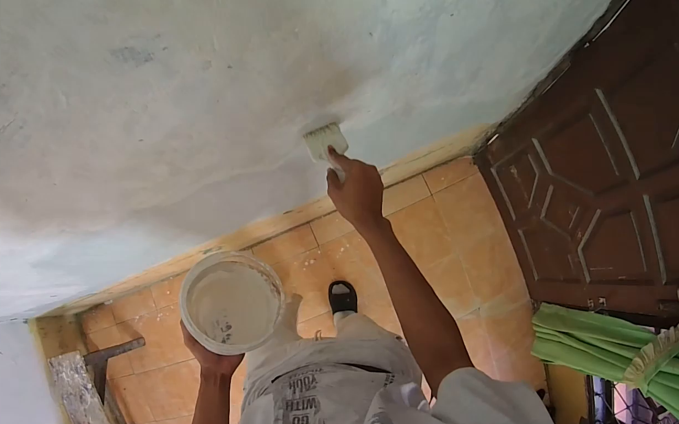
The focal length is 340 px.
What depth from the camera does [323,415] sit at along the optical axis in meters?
0.36

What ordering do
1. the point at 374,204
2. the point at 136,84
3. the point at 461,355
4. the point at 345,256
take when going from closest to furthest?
the point at 136,84 < the point at 461,355 < the point at 374,204 < the point at 345,256

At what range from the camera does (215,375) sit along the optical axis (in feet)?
1.65

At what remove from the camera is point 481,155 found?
1546 mm

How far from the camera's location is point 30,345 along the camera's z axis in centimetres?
99.6

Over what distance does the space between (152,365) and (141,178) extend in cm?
144.9

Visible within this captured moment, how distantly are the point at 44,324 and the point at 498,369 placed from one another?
2.30 m

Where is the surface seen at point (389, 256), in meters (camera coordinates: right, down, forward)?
(0.075, 0.065, 0.498)

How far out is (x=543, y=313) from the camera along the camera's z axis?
1.27 m

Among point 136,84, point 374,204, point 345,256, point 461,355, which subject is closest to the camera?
point 136,84

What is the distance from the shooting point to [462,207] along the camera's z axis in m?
1.54

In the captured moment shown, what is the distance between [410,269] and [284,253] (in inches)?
43.64

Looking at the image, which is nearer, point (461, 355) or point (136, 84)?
point (136, 84)

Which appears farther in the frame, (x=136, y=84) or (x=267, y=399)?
(x=267, y=399)

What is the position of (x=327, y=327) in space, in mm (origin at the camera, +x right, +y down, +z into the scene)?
(-43, 513, 1459)

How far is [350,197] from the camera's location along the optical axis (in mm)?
516

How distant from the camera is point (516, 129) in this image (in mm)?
1173

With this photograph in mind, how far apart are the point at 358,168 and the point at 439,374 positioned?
0.33 metres

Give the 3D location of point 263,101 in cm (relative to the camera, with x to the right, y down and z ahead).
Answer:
(-10.2, -15.6, 44.9)

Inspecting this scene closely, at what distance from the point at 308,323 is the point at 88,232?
1.12 meters

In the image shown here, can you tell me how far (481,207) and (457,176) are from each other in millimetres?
192

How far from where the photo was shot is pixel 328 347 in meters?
0.60
